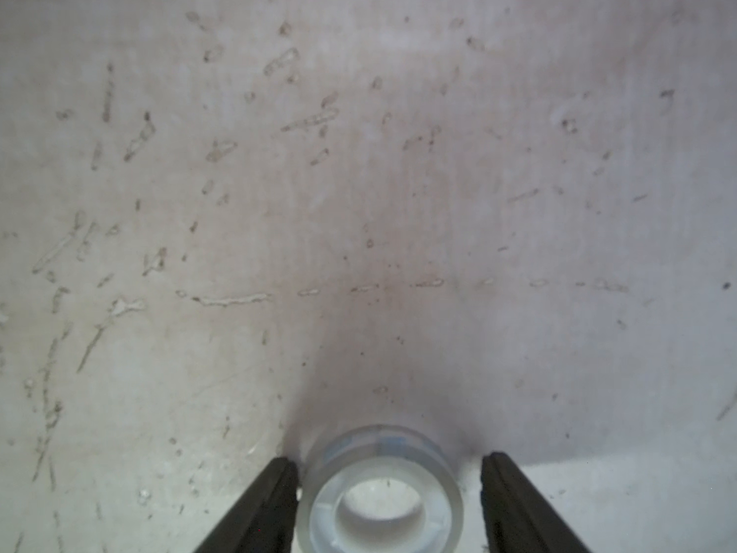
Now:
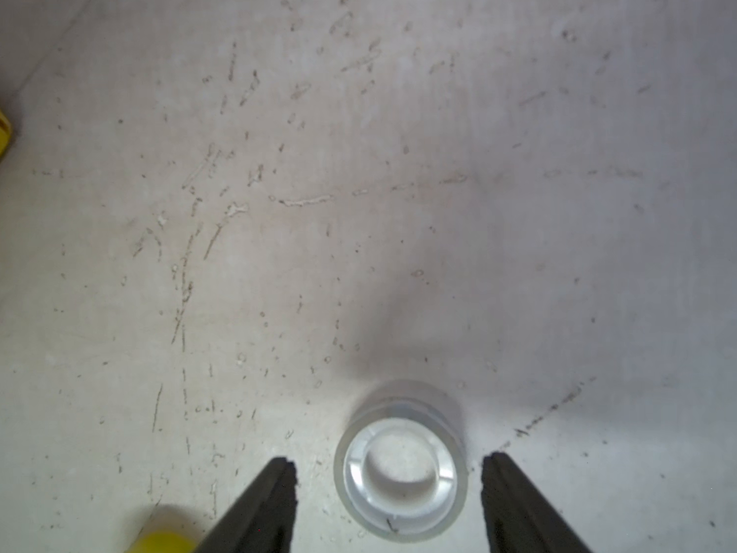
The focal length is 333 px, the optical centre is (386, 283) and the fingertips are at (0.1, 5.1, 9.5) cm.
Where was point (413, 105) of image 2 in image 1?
[380, 188]
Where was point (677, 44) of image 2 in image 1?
[678, 153]
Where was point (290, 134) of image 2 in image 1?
[207, 209]
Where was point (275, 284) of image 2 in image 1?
[190, 403]
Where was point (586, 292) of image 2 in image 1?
[563, 408]
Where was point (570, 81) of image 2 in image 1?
[566, 180]
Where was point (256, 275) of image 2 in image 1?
[162, 393]
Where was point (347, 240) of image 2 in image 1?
[290, 351]
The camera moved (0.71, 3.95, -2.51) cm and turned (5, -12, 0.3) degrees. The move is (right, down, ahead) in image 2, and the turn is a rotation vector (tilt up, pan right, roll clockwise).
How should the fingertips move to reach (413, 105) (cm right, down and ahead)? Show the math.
Same point in image 1: (380, 188)
Lens distortion: small
With the camera's turn undone = (380, 188) rotated by (-5, 12, -0.3) degrees = (450, 217)
Disparity in y = 217 - 105 = 112 px
Pixels from centre = 217 - 283 = -66 px
Depth = (focal length × move down - pixels from centre × move ahead) / disparity = (333 × 3.95 - (-66) × (-2.51)) / 112 = (1315.35 - 165.66) / 112 = 1149.69 / 112 = 10.3 cm
Right of the camera ≈ 0.8 cm
Down from the camera ≈ -5.1 cm
From the fingertips = (right, down, depth) - fingertips = (0.8, -5.1, 10.3) - (0.1, 5.1, 9.5) = (0.7, -10.2, 0.8) cm
Between the fingers? no
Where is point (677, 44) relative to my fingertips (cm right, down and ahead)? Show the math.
Same point in image 1: (678, 153)
Lens distortion: small
With the camera's turn undone = (678, 153) rotated by (-5, 12, -0.3) degrees = (816, 156)
Disparity in x = 816 - 677 = 139 px
Pixels from centre = 816 - 386 = 430 px
Depth = (focal length × move right - pixels from centre × move ahead) / disparity = (333 × 0.71 - 430 × (-2.51)) / 139 = (236.43 - (-1079.3)) / 139 = 1315.73 / 139 = 9.5 cm
Right of the camera ≈ 8.4 cm
Down from the camera ≈ -6.4 cm
From the fingertips = (right, down, depth) - fingertips = (8.4, -6.4, 9.5) - (0.1, 5.1, 9.5) = (8.3, -11.5, 0.0) cm
Between the fingers? no
